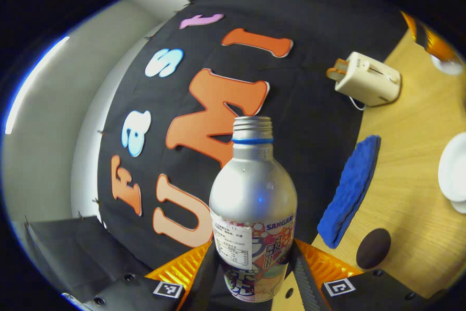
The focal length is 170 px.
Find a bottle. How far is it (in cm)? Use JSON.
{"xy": [252, 193], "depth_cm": 9.4}
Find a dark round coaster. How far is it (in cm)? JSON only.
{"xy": [374, 247], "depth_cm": 20.2}
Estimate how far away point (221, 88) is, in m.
0.502
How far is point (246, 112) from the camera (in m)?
0.487
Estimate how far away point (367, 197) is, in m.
0.310
